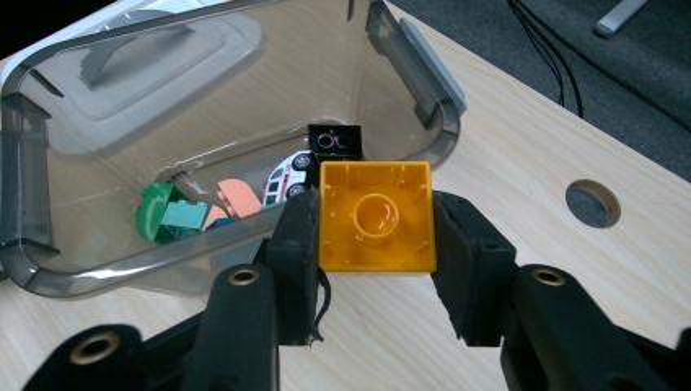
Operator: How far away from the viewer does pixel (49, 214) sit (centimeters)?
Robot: approximately 18.6 cm
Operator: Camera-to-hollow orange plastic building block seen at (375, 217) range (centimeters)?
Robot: approximately 10.3 cm
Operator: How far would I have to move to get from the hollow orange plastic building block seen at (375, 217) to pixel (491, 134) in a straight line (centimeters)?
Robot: approximately 29.5 cm
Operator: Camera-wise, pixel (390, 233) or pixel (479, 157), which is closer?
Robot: pixel (390, 233)
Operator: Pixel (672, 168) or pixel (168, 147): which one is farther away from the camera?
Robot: pixel (672, 168)
